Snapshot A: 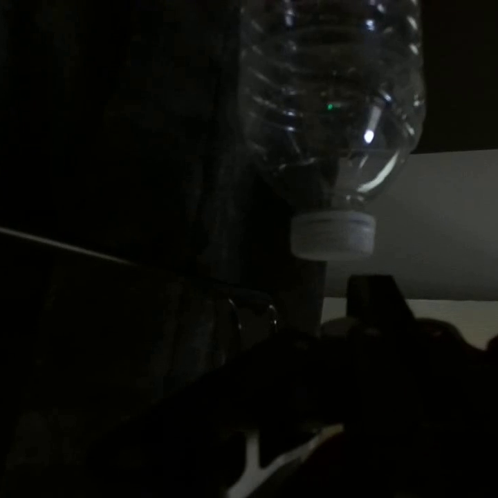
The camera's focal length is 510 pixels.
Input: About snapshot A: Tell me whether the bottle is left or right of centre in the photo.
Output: Right.
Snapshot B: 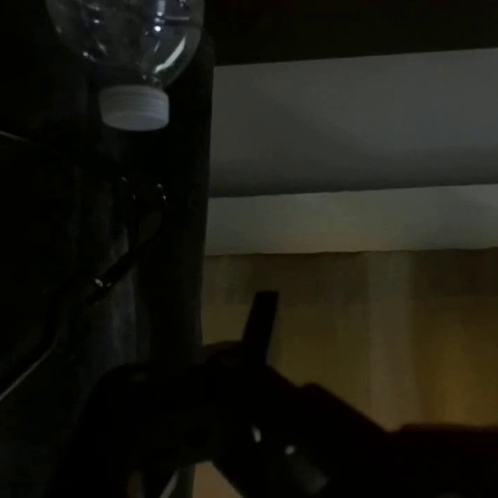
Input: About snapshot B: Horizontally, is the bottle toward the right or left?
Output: Left.
